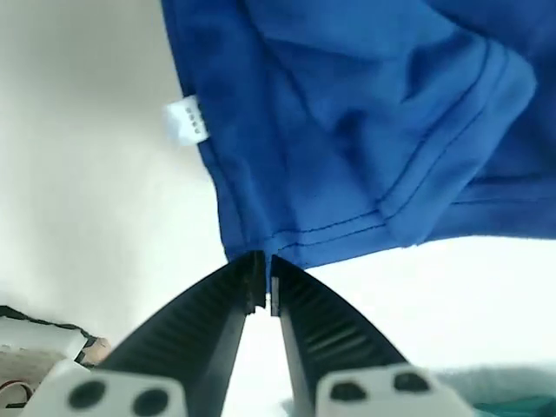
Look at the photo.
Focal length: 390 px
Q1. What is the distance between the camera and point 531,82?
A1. 0.140 metres

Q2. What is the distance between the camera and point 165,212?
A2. 0.185 metres

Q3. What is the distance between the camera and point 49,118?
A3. 0.167 metres

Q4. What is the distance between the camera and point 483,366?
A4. 0.214 metres

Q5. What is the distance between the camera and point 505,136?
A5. 0.152 metres

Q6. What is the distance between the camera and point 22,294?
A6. 0.221 metres

